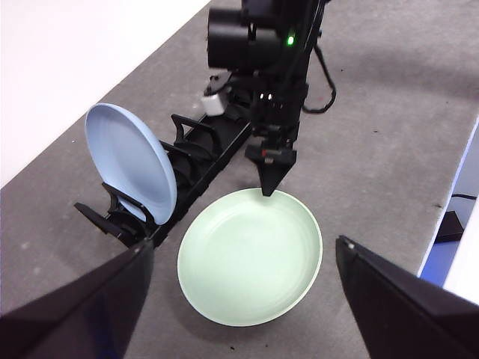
**Question:** Give the sideways, vertical and forward/back distances from the fingertips to the green plate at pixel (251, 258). I need it in cm.
**Answer:** right: 0.8 / down: 19.6 / forward: 29.0

